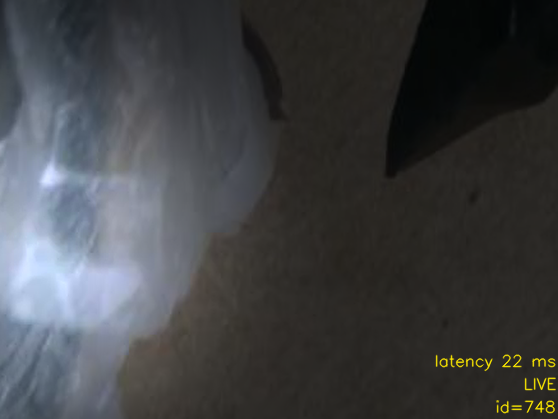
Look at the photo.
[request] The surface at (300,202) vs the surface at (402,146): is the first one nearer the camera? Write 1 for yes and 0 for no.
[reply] 0
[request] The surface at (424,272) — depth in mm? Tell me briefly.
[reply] Somewhere near 382 mm.
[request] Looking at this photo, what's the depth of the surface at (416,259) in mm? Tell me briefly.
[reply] 380 mm.
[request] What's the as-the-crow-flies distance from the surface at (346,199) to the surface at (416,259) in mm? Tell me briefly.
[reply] ~50 mm
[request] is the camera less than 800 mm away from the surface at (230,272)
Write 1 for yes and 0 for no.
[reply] 1
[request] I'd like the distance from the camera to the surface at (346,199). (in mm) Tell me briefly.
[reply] Around 367 mm.
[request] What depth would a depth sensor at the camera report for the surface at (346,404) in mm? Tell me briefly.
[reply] Close to 396 mm.
